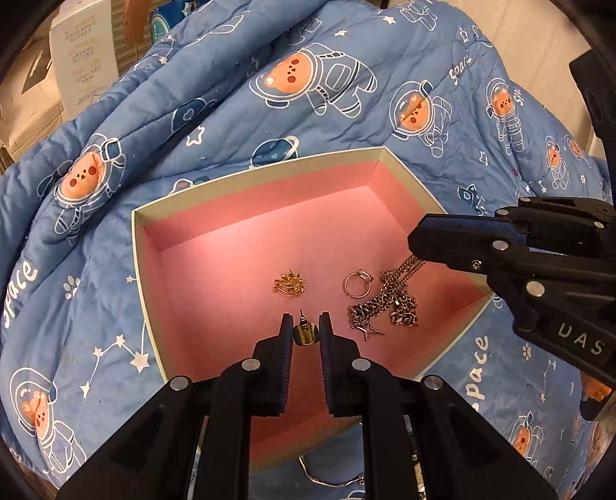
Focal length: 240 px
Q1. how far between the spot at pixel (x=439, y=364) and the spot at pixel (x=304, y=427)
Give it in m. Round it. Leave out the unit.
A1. 0.11

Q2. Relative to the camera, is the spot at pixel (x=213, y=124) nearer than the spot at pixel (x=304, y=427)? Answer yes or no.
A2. no

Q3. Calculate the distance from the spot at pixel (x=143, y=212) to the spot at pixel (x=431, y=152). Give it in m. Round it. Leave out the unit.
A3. 0.30

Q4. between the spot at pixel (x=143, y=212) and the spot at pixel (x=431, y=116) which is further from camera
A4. spot at pixel (x=431, y=116)

